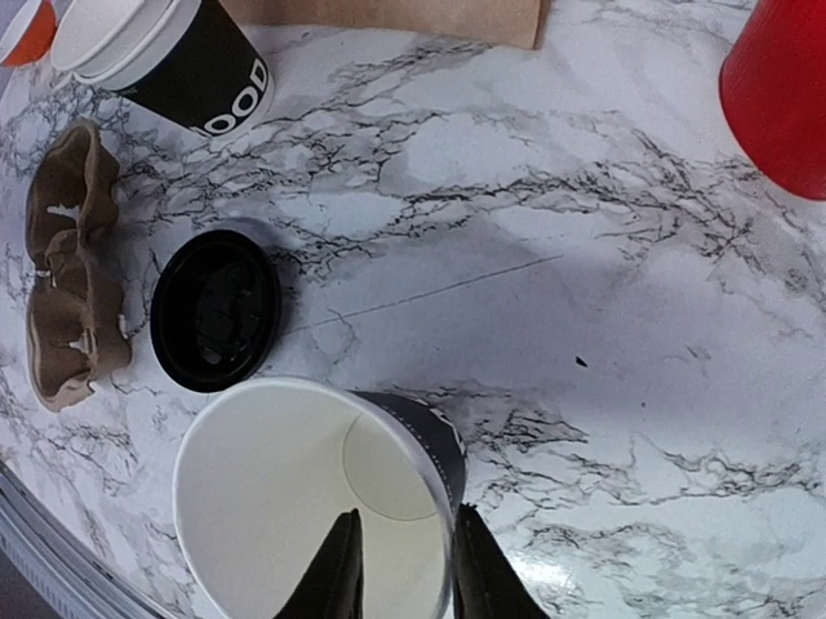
### Compute the distance from the fingertips to the red cylinder at x=762, y=110. Measure in cm.
23.2

### My fingers vs the round black plastic lid at x=216, y=302: how far apart, left to right? Measure in cm.
left: 10.9

